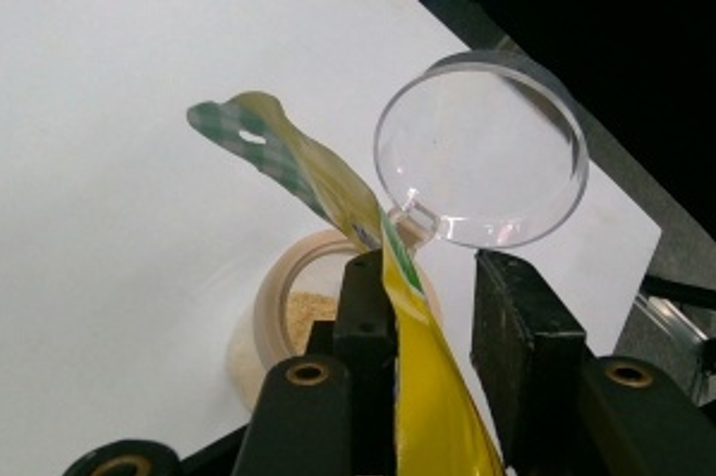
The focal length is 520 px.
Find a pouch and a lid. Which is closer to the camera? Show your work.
Pouch: at (439, 441), depth ≈ 7.4 cm
Lid: at (482, 149), depth ≈ 19.8 cm
Comparison: 7.4 < 19.8
Answer: pouch
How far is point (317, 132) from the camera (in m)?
0.34
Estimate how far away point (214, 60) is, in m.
0.33
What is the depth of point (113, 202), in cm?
27.8
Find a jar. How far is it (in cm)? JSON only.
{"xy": [295, 314], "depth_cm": 21.9}
